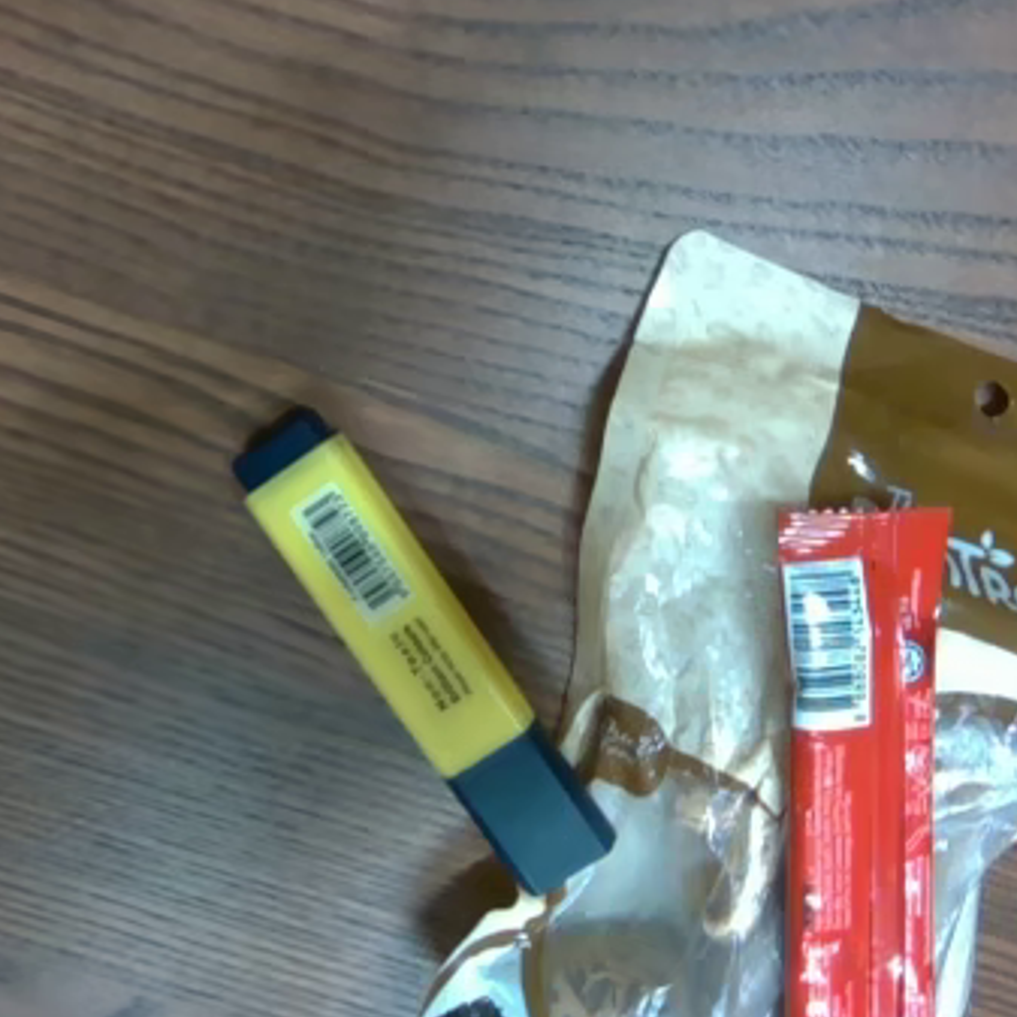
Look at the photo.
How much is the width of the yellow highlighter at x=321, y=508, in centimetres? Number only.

2.4

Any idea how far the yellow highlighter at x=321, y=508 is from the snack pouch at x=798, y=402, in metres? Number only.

0.101

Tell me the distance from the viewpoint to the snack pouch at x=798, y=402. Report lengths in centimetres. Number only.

20.3

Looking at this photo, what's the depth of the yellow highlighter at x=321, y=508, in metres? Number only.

0.204

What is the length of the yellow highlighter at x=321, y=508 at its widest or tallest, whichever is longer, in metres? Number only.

0.116

